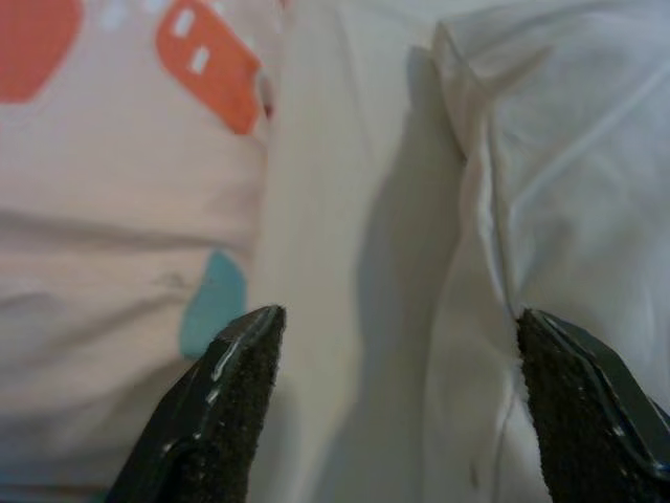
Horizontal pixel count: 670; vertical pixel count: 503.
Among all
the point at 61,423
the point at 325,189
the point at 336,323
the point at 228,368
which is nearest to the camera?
the point at 228,368

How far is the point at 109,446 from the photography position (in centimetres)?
13.9

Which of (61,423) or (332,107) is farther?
(332,107)

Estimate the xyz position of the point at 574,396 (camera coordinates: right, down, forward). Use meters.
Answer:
(0.047, 0.028, 0.085)

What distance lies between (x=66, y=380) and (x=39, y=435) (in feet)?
0.063

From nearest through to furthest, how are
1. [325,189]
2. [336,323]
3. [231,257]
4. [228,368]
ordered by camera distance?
[228,368], [231,257], [336,323], [325,189]

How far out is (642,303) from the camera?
0.424ft

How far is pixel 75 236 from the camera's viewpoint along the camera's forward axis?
0.433 feet

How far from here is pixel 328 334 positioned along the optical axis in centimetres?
23.0

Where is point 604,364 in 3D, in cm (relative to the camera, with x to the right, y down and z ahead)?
(5.1, 2.1, 8.2)

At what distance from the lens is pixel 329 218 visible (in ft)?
0.917

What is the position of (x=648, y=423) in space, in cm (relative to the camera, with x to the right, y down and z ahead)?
(5.1, 2.8, 7.0)

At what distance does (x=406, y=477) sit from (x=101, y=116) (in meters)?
0.192

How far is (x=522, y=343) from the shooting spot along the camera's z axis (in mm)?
110

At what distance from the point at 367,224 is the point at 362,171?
52 mm

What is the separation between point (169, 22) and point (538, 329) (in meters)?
0.191

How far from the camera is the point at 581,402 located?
0.270 feet

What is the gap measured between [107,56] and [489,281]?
17.7cm

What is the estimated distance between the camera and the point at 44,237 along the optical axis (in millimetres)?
126

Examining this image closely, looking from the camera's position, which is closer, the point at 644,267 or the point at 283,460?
the point at 644,267

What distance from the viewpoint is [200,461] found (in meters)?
0.068

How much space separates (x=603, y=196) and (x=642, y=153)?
2.7 cm

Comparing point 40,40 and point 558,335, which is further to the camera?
point 40,40
